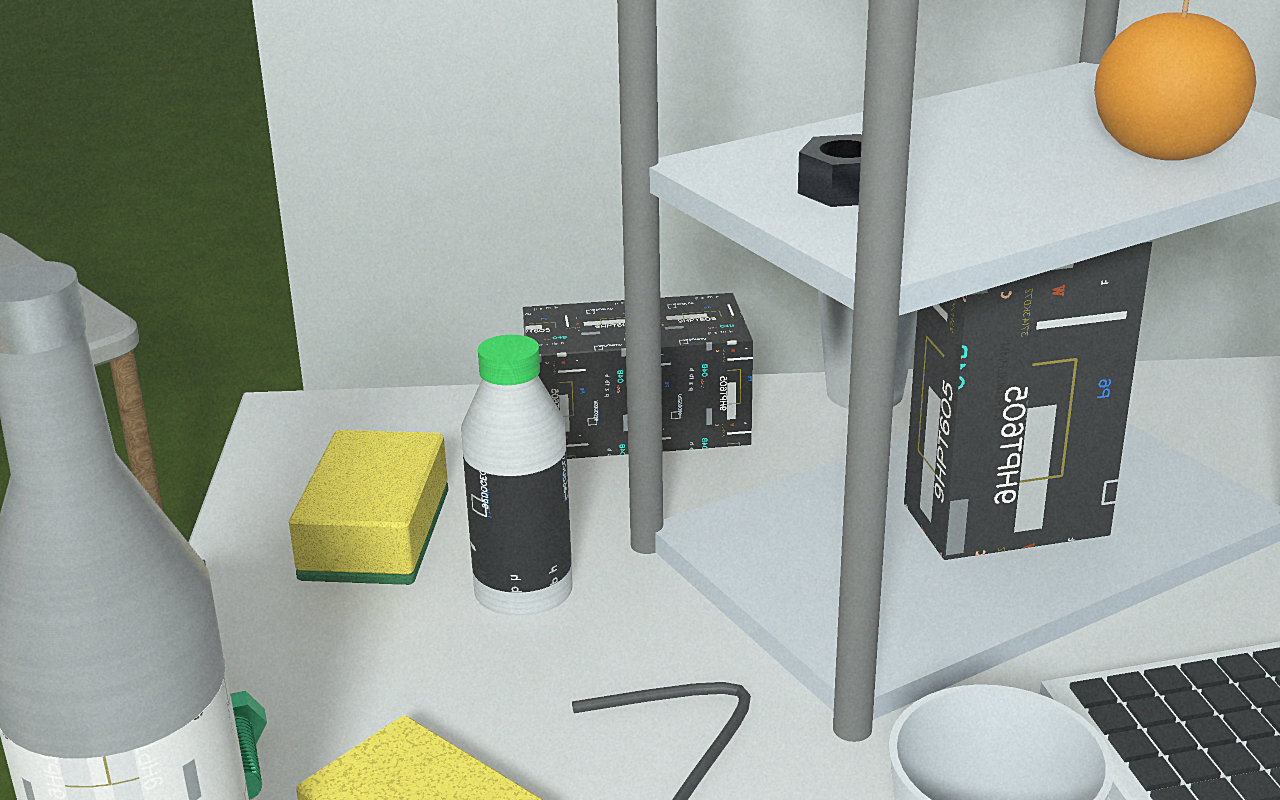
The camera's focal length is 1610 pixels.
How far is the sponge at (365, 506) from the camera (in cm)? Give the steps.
True size ≈ 8.3 cm
Edges: (297, 504), (440, 509)
Size in pixels = √((440 − 297)² + (509 − 504)²) = 143 px
Depth = focal length × true size ÷ size in pixels = 1610 × 8.3 ÷ 143 = 93.4 cm
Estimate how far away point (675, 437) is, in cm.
97.9
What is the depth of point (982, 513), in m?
0.842
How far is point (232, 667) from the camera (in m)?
0.803
